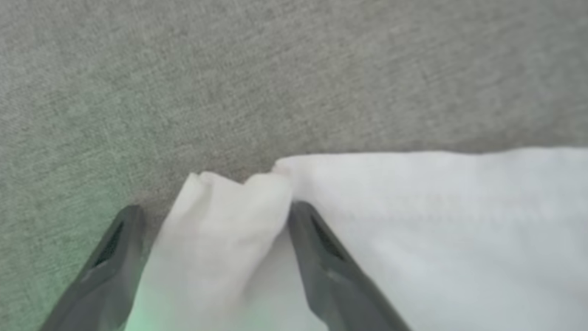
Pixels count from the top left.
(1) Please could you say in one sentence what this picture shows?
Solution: It shows a close-up of two dark gripper fingers around a fold of white cloth on a grey textured surface.
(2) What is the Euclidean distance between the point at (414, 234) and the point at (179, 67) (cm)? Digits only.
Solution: 8.9
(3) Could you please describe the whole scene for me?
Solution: A piece of white fabric lies on a grey, woven-looking surface. Two dark gripper fingers reach in from the bottom, on either side of a raised fold in the fabric. The picture is a little blurry, and there is a faint green tint at the lower left.
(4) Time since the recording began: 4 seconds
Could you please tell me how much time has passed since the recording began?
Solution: 4 seconds
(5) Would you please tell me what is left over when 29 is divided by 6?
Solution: The remainder is 5.
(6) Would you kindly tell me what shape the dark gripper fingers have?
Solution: Long and narrow, with rounded tips
